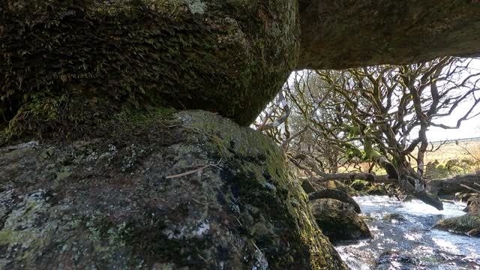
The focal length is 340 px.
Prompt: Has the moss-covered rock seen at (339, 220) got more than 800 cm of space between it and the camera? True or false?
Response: false

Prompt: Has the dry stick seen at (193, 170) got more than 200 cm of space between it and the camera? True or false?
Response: false

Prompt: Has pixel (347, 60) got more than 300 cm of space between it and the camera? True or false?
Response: false

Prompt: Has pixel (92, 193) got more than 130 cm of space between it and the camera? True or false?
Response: false

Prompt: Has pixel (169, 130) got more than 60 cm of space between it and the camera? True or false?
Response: true

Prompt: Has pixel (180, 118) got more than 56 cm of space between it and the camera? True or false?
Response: true

